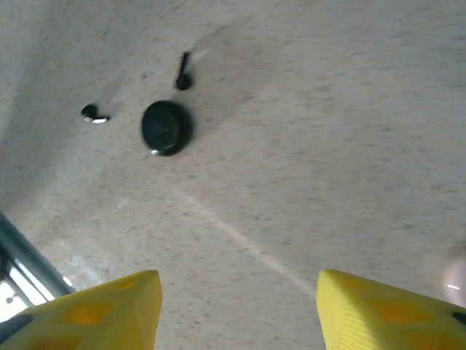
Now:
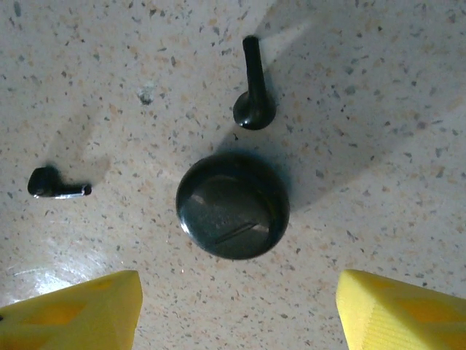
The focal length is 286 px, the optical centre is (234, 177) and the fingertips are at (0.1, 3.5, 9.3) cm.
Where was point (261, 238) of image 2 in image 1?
[172, 140]
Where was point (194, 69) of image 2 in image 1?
[165, 64]
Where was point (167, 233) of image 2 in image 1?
[137, 149]
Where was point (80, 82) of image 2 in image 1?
[120, 65]
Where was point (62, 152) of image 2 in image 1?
[102, 98]
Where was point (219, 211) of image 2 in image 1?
[156, 123]
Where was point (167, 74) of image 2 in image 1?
[154, 65]
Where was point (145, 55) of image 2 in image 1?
[148, 56]
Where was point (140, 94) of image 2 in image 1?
[142, 73]
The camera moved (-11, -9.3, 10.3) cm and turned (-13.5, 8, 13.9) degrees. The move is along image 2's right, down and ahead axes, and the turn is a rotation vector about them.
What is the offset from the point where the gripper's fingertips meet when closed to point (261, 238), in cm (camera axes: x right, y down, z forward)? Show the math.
Same point in image 1: (172, 140)
Lens distortion: small
With the camera's turn undone = (172, 140) rotated by (13.5, -8, -13.9) degrees = (107, 89)
Disparity in x = 107 - 261 = -154 px
Pixels from centre = 107 - 234 = -127 px
Depth = (focal length · move right - pixels from centre · move ahead) / disparity = (286 · (-11) - (-127) · 10.3) / (-154) = (-3146 - (-1308.1)) / (-154) = -1837.9 / (-154) = 11.9 cm
Right of the camera = (x - centre x) · depth / focal length = (261 - 234) · 11.9 / 286 = 1.1 cm
Down from the camera = (y - centre y) · depth / focal length = (238 - 177) · 11.9 / 286 = 2.5 cm
From the fingertips = (right, down, depth) - fingertips = (1.1, 2.5, 11.9) - (0.1, 3.5, 9.3) = (1.0, -1.0, 2.6) cm
Would closing now pinch that exact spot? no
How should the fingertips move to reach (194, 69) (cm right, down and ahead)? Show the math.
Same point in image 1: (165, 64)
Lens distortion: small
With the camera's turn undone = (165, 64) rotated by (13.5, -8, -13.9) degrees = (69, -2)
Disparity in x = 69 - 194 = -125 px
Pixels from centre = 69 - 234 = -165 px
Depth = (focal length · move right - pixels from centre · move ahead) / disparity = (286 · (-11) - (-165) · 10.3) / (-125) = (-3146 - (-1699.5)) / (-125) = -1446.5 / (-125) = 11.6 cm
Right of the camera = (x - centre x) · depth / focal length = (194 - 234) · 11.6 / 286 = -1.6 cm
Down from the camera = (y - centre y) · depth / focal length = (69 - 177) · 11.6 / 286 = -4.4 cm
From the fingertips = (right, down, depth) - fingertips = (-1.6, -4.4, 11.6) - (0.1, 3.5, 9.3) = (-1.7, -7.9, 2.3) cm
Would closing now pinch that exact spot? no
